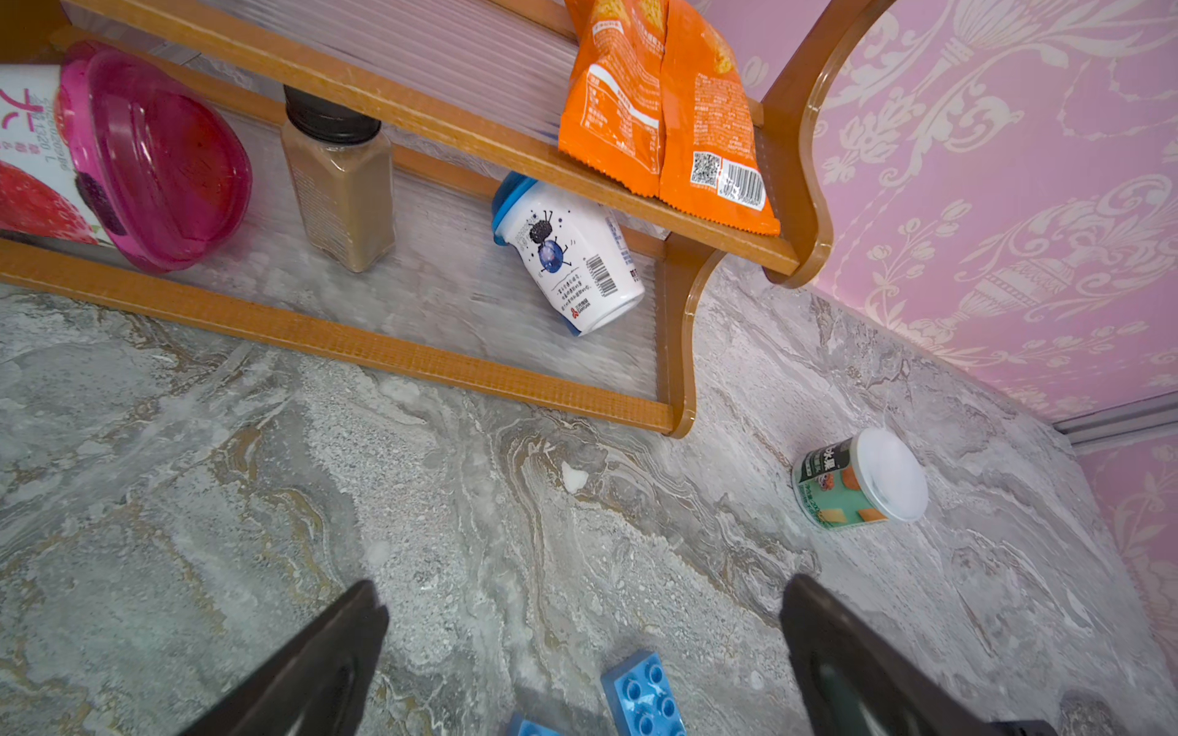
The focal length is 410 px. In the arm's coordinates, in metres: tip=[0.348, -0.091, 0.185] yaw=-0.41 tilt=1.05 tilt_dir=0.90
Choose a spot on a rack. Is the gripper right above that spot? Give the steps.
Rack: pixel (272, 54)
Where the gripper would land: (460, 607)
Offset right in the image ≈ -0.119 m
Offset up in the image ≈ 0.172 m
Image right, in the arm's axes = (cos(yaw), sin(yaw)) = (cos(-0.41), sin(-0.41)) = (0.917, -0.399)
Image up, in the arm's axes = (-sin(yaw), cos(yaw)) = (0.399, 0.917)
Move = offset right × image right + offset up × image up = -0.119 × (0.917, -0.399) + 0.172 × (0.399, 0.917) = (-0.040, 0.205) m
Goal = tip + move = (0.348, -0.091) + (-0.040, 0.205) = (0.308, 0.114) m
Distance to move = √((-0.040)² + 0.205²) = 0.209 m
Lined up (within 0.02 m)? 0.209 ≥ 0.02, so no
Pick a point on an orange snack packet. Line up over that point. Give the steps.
Orange snack packet: pixel (611, 121)
Where the gripper would land: (460, 607)
Offset right in the image ≈ 0.013 m
Offset up in the image ≈ 0.177 m
Image right, in the arm's axes = (cos(yaw), sin(yaw)) = (cos(-0.41), sin(-0.41)) = (0.917, -0.399)
Image up, in the arm's axes = (-sin(yaw), cos(yaw)) = (0.399, 0.917)
Move = offset right × image right + offset up × image up = 0.013 × (0.917, -0.399) + 0.177 × (0.399, 0.917) = (0.083, 0.157) m
Goal = tip + move = (0.348, -0.091) + (0.083, 0.157) = (0.431, 0.066) m
Distance to move = √(0.083² + 0.157²) = 0.178 m
Already lined up (within 0.02 m)? 0.178 ≥ 0.02, so no
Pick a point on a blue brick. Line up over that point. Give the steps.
Blue brick: pixel (644, 706)
Where the gripper would land: (460, 607)
Offset right in the image ≈ 0.103 m
Offset up in the image ≈ -0.046 m
Image right, in the arm's axes = (cos(yaw), sin(yaw)) = (cos(-0.41), sin(-0.41)) = (0.917, -0.399)
Image up, in the arm's axes = (-sin(yaw), cos(yaw)) = (0.399, 0.917)
Move = offset right × image right + offset up × image up = 0.103 × (0.917, -0.399) + (-0.046) × (0.399, 0.917) = (0.076, -0.083) m
Goal = tip + move = (0.348, -0.091) + (0.076, -0.083) = (0.424, -0.174) m
Distance to move = √(0.076² + (-0.083)²) = 0.113 m
Already lined up (within 0.02 m)? 0.113 ≥ 0.02, so no
